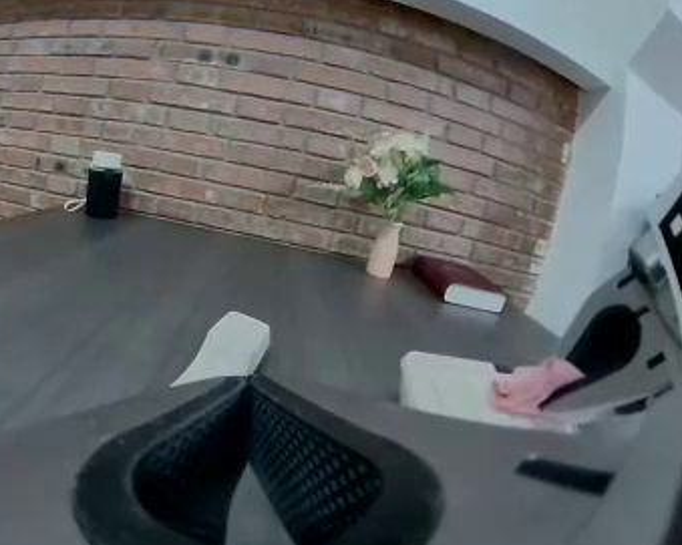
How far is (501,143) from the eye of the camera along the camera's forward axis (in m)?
0.830

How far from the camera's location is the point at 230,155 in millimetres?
679

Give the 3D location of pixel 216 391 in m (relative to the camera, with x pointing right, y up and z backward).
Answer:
(-0.040, -0.042, -0.096)

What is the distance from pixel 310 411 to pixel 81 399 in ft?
0.686

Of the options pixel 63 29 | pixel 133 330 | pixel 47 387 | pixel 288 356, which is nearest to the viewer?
pixel 47 387

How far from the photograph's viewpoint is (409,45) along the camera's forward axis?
0.684 metres

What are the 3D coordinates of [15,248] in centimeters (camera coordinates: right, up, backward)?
(-48.6, 1.7, -28.9)

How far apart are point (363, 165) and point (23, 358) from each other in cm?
60.9

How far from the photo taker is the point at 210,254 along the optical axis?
0.553m

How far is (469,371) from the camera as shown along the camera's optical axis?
27.3 centimetres

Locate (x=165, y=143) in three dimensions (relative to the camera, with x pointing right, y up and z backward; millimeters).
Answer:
(-430, 325, -629)

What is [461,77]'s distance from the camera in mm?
743

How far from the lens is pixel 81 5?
0.424 metres

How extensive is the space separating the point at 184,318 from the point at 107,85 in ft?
2.341

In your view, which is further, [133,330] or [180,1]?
[180,1]

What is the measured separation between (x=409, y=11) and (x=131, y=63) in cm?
75.8

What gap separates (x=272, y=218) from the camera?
75.6cm

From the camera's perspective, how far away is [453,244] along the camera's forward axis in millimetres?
892

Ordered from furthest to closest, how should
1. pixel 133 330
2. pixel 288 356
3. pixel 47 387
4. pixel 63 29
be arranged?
pixel 63 29 → pixel 288 356 → pixel 133 330 → pixel 47 387

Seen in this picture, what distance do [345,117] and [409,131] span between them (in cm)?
17.5

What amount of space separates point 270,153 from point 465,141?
534 millimetres

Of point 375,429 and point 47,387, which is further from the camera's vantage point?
point 47,387

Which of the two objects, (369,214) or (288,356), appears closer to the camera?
(288,356)
